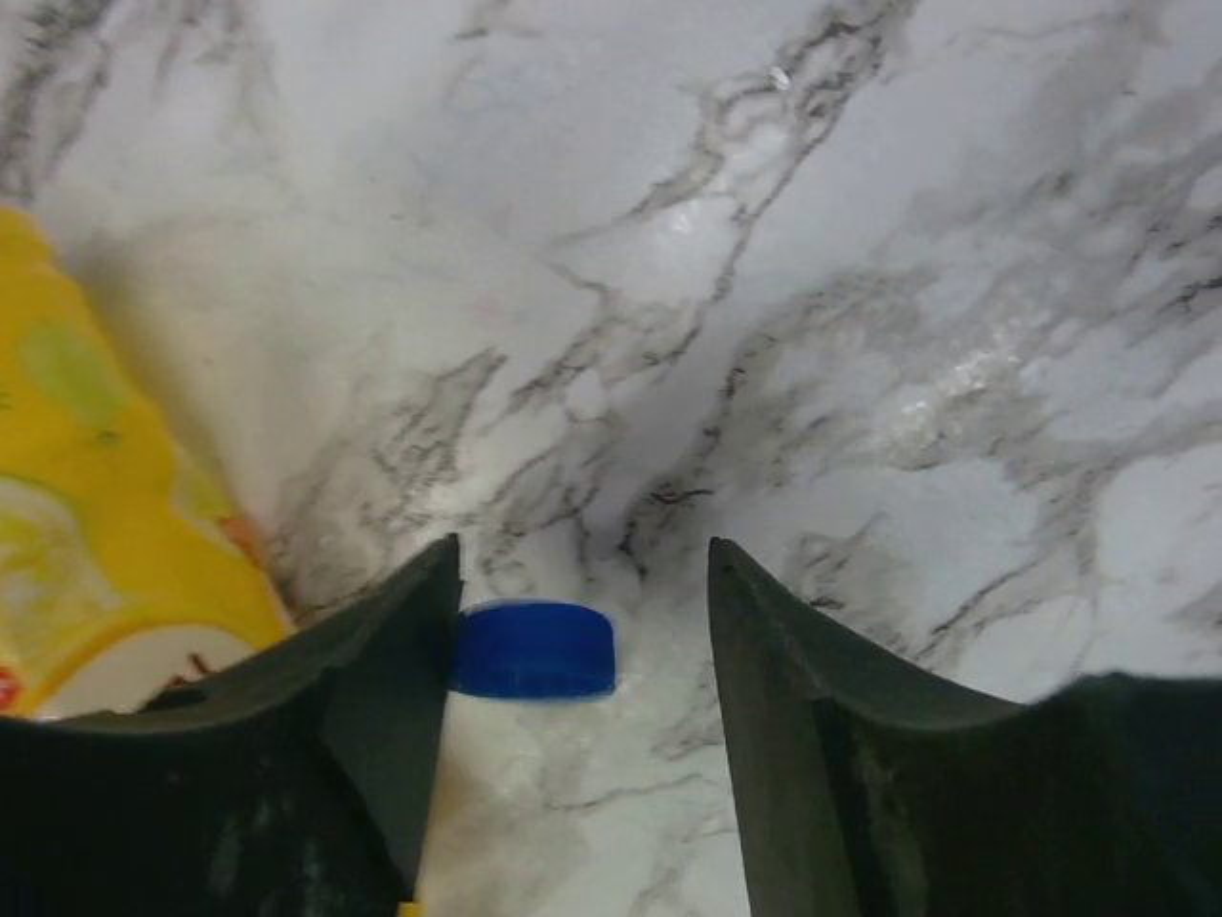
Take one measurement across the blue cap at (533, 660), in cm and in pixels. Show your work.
Actual size ≈ 1.8 cm
Edges: (533, 600), (533, 700)
Size in the image = 700 - 600 = 100 px
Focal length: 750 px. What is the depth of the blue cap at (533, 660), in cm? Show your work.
Distance = focal length · actual size / size in the image = 750 · 1.8 / 100 = 13.5 cm
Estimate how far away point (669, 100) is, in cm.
14.9
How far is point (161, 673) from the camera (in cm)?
13.1
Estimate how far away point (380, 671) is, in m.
0.099
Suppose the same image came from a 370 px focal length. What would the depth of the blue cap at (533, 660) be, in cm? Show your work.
Distance = focal length · actual size / size in the image = 370 · 1.8 / 100 = 6.7 cm
